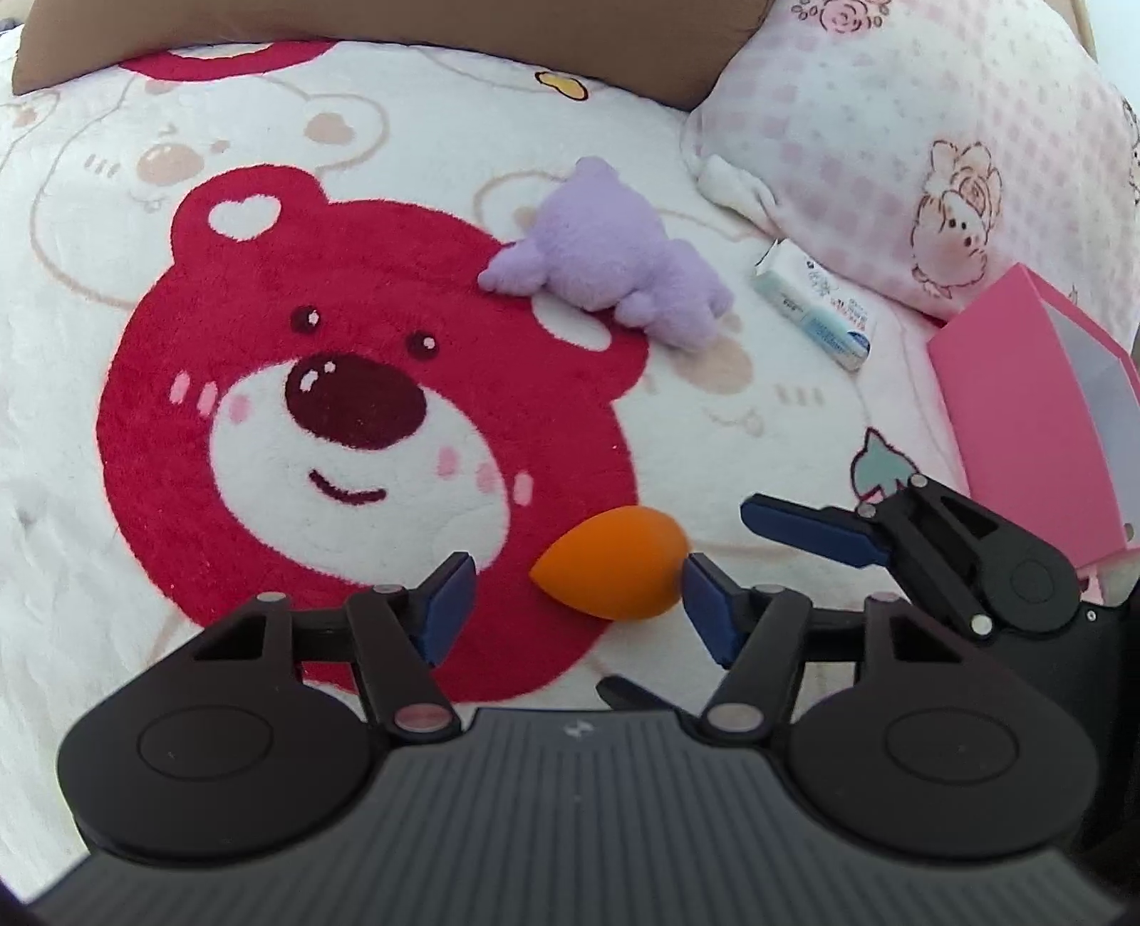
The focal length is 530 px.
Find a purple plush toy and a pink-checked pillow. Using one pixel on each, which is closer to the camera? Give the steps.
Purple plush toy: pixel (606, 257), depth ~ 22.2 cm
Pink-checked pillow: pixel (927, 143), depth ~ 27.6 cm
Depths: 22.2 < 27.6
Closer: purple plush toy
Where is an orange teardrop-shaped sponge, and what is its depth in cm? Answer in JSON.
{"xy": [613, 570], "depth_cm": 16.6}
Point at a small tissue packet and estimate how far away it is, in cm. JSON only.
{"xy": [816, 307], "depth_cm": 27.4}
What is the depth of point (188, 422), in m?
0.158
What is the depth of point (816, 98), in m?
0.265
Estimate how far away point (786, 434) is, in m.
0.251
